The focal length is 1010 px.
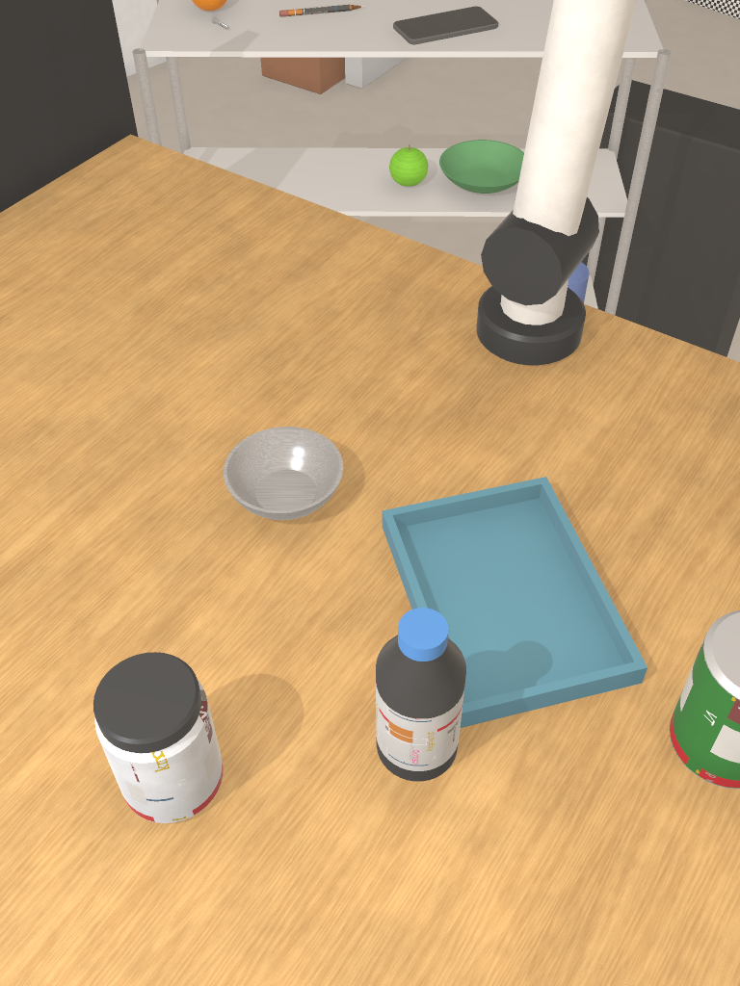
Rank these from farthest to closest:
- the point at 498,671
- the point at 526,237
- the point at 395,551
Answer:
1. the point at 526,237
2. the point at 395,551
3. the point at 498,671

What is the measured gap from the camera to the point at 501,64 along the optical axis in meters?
3.302

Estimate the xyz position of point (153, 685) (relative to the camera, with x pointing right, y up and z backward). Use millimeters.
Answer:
(-131, -117, -612)

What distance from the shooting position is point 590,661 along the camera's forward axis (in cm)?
74.5

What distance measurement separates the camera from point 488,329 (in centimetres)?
96.8

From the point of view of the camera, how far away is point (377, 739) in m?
0.688

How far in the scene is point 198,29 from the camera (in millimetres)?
1572

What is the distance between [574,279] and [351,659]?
1342 millimetres

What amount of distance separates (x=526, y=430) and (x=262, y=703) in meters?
0.355

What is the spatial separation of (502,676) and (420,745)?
113 mm

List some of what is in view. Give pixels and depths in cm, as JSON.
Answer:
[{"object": "jar", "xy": [158, 737], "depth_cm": 58.9}, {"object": "bowl", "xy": [283, 472], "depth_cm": 87.6}]

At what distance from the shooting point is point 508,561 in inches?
31.82

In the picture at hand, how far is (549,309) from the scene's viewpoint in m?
0.950

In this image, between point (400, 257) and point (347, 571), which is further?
point (400, 257)

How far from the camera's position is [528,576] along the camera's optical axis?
31.43 inches

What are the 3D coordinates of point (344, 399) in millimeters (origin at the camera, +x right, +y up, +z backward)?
(-24, 88, -944)

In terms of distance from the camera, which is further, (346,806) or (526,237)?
(526,237)

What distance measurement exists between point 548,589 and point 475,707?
0.133 m
